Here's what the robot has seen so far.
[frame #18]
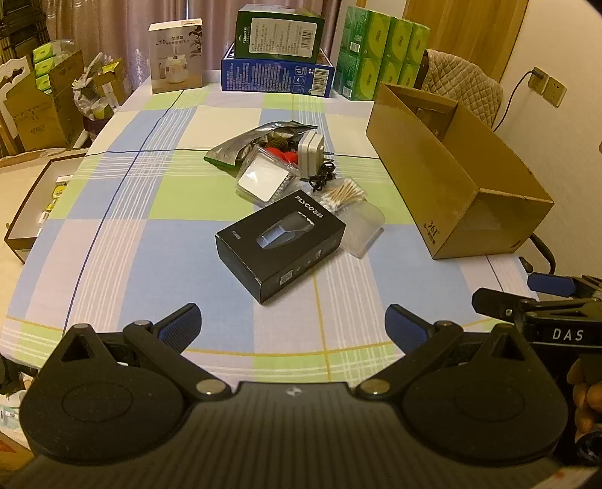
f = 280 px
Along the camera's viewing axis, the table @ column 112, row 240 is 31.9 cm out.
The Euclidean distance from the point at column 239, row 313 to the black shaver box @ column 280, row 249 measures 8.0 cm.
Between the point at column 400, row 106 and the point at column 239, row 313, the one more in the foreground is the point at column 239, row 313.
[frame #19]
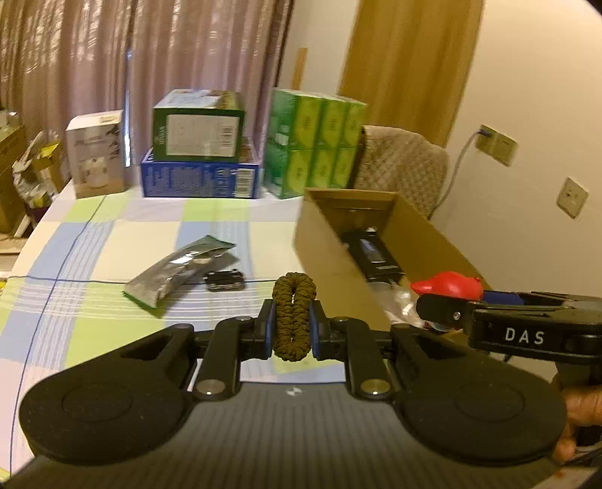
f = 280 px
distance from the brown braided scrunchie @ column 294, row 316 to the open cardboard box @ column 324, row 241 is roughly 29.4 cm
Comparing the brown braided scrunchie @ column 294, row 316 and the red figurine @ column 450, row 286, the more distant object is the red figurine.
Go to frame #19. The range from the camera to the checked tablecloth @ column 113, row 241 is 46.6 cm.
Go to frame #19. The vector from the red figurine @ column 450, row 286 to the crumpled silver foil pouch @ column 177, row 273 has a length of 35.2 cm.
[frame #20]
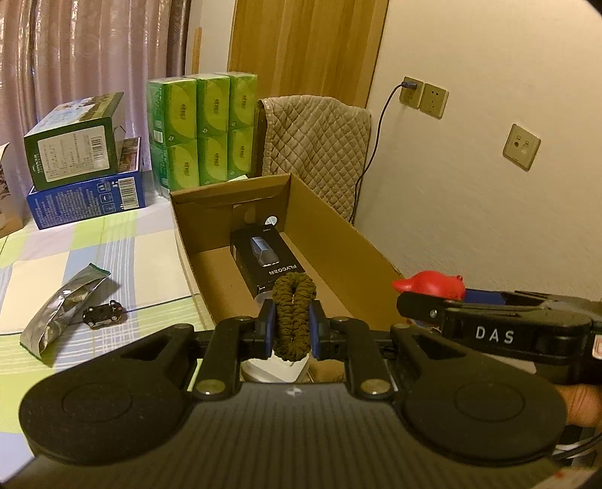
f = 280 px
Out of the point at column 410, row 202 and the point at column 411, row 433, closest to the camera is the point at column 411, row 433.
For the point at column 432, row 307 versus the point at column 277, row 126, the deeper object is the point at column 277, row 126.
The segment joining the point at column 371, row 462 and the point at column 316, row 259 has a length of 43.8 cm.
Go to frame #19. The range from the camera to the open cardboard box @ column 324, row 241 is 41.8 cm.
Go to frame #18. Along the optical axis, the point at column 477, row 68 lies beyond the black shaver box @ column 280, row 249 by 42.3 cm.
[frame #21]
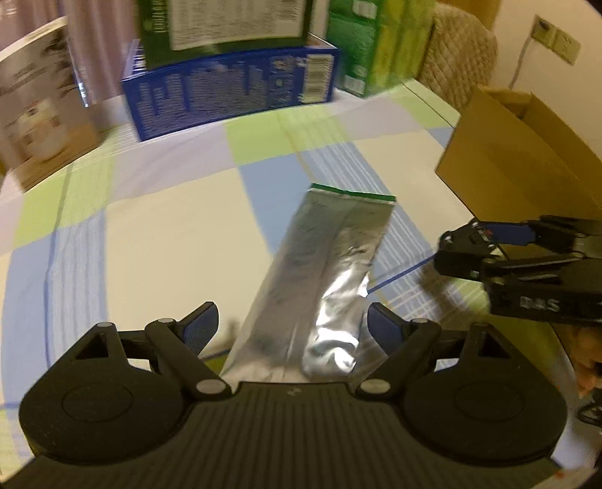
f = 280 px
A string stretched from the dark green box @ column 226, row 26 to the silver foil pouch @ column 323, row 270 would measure 27.8 cm.
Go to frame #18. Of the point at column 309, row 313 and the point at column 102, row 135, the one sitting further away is the point at column 102, row 135.
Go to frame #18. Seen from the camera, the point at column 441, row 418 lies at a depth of 4.4 cm.
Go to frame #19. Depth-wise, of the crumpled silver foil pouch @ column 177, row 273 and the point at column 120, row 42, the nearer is the crumpled silver foil pouch @ column 177, row 273.
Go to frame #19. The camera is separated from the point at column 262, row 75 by 134.2 cm.
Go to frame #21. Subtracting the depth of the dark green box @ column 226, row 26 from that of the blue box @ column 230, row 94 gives 7.3 cm.
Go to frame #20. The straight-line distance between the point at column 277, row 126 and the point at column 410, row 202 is 48.0 cm.
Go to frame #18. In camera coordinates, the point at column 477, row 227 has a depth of 32.0 cm.
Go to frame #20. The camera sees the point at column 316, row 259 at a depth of 47.5 cm.
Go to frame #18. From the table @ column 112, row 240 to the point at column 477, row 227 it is 48.8 cm.
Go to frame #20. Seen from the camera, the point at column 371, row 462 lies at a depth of 3.7 cm.
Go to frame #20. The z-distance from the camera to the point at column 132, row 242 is 47.5 cm.
